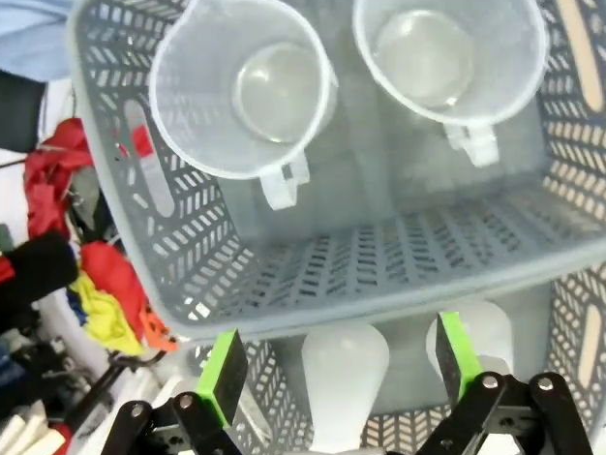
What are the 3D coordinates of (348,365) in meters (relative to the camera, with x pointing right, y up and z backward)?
(0.037, -0.113, -0.271)

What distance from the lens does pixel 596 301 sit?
191 millimetres

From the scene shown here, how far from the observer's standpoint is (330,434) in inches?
8.85

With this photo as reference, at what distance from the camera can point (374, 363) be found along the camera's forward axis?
0.928ft

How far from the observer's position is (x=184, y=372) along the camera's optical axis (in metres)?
0.217

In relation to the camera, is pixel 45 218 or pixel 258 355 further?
pixel 45 218

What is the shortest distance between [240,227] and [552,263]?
24.5cm

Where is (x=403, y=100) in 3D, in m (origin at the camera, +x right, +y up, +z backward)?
(0.046, 0.059, -0.150)

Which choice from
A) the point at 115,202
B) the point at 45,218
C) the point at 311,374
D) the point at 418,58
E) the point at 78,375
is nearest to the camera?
the point at 115,202

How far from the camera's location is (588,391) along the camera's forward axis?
20.0cm

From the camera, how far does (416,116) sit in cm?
25.3

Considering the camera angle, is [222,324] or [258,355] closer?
[222,324]

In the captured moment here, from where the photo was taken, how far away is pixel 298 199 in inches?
11.47

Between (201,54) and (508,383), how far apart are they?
0.730 feet

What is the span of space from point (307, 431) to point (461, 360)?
1.045 ft

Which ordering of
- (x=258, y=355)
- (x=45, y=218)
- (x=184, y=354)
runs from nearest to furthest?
(x=184, y=354) < (x=258, y=355) < (x=45, y=218)

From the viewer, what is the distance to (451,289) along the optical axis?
0.537 feet

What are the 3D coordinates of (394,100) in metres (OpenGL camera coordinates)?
(0.070, 0.098, -0.252)

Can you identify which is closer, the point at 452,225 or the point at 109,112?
the point at 109,112

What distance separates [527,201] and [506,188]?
31 mm

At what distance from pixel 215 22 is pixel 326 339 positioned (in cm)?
25.8

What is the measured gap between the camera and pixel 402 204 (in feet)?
0.910

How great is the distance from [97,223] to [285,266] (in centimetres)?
125.2
